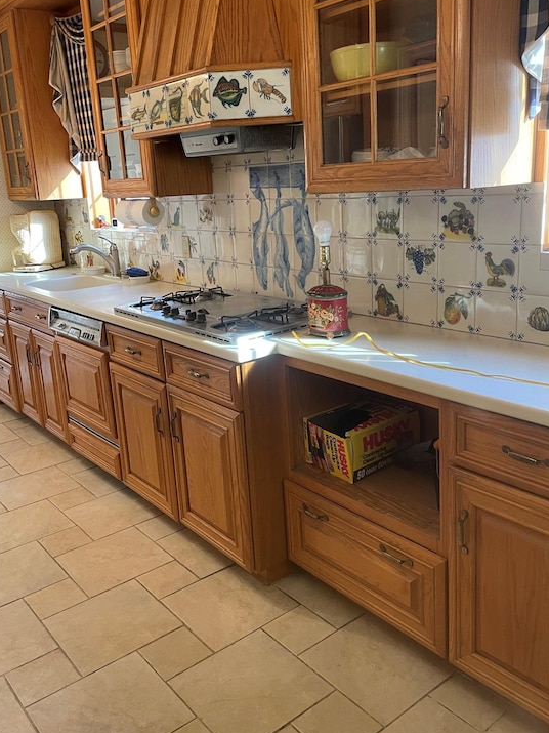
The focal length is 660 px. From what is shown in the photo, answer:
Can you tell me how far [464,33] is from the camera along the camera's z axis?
5.07ft

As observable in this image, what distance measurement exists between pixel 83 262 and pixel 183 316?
1.93 meters

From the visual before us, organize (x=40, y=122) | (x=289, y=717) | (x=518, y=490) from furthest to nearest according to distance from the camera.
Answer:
1. (x=40, y=122)
2. (x=289, y=717)
3. (x=518, y=490)

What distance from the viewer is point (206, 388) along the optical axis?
223 cm

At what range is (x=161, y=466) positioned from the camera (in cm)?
260

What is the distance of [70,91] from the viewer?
3636 millimetres

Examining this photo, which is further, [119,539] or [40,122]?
[40,122]

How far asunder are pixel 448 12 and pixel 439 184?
40cm

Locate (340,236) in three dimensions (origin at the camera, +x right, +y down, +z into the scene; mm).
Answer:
(239, -472, 2393)

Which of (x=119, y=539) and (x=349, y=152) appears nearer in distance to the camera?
(x=349, y=152)

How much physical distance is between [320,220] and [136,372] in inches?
36.5

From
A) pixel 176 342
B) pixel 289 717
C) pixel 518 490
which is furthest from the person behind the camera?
pixel 176 342

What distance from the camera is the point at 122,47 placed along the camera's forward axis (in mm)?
2787

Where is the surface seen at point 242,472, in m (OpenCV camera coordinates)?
(-0.11, 0.34, 2.16)

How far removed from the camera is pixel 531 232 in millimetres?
1811

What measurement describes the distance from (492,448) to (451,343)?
0.49m

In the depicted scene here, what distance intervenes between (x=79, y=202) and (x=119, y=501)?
2040 millimetres

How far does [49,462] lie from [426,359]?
7.55 feet

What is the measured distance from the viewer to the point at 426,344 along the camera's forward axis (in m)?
1.95

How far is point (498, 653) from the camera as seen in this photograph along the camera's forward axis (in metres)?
1.66

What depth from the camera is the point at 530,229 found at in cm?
181

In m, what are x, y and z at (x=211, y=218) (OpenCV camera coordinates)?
(-0.29, -0.68, 3.00)

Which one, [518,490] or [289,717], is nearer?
[518,490]
